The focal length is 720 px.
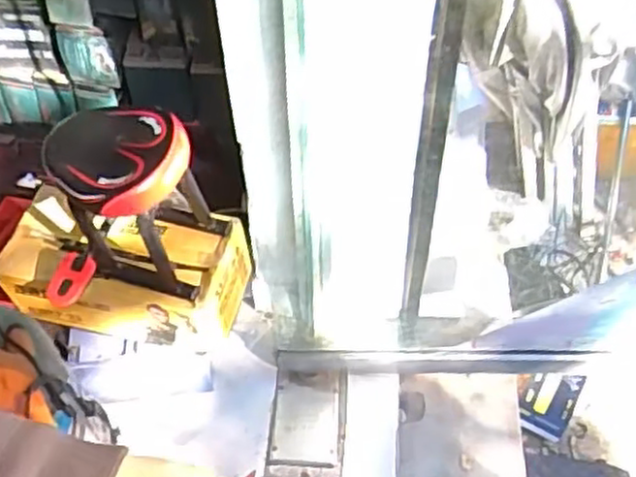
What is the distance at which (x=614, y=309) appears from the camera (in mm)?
1288

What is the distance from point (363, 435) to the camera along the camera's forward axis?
4.603ft

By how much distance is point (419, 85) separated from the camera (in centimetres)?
119.4

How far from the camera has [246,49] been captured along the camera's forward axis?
3.577ft

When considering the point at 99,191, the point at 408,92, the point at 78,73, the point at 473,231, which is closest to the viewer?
the point at 99,191

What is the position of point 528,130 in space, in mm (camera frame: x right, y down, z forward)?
(510, -261, 1730)

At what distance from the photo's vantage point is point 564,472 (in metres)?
1.543

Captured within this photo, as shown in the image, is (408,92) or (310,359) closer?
(408,92)

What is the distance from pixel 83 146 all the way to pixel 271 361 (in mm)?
659

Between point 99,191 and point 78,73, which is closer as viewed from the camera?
point 99,191

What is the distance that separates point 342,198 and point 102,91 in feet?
1.671

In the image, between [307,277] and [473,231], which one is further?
[473,231]

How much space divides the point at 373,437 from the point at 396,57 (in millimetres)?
727

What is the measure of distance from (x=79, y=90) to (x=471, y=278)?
101.0 centimetres

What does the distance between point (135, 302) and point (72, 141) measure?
0.302 metres

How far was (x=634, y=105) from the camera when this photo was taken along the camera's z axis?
1.960 meters

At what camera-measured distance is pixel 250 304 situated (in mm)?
1604

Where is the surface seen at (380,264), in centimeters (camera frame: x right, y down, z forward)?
(13.2, 5.4, 150.8)

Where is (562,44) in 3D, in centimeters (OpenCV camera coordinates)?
(46.0, -36.5, 134.5)

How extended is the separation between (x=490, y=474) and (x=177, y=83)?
3.403ft

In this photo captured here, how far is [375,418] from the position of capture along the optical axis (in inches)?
55.84

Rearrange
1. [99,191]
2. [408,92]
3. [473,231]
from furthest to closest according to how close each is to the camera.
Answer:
[473,231]
[408,92]
[99,191]

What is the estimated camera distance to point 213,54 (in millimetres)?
1317
